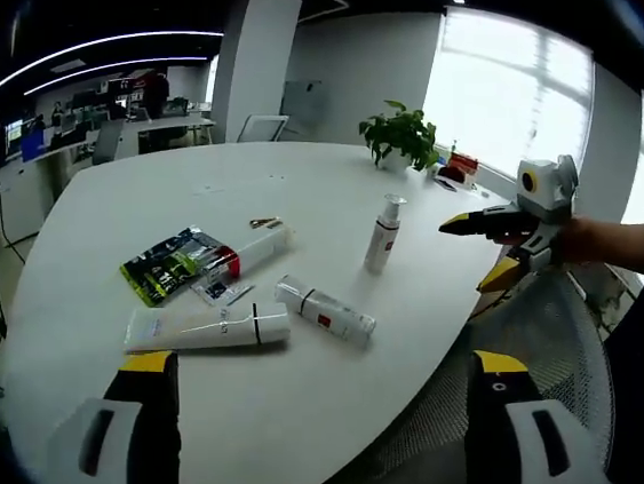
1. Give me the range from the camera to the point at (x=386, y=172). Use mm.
1056 mm
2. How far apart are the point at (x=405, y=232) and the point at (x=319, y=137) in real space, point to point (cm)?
314.3 cm
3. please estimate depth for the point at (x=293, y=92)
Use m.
3.351 m
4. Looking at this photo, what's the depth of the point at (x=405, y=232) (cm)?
52.8 cm
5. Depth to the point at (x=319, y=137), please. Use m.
3.288 m
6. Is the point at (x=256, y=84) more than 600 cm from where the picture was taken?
No
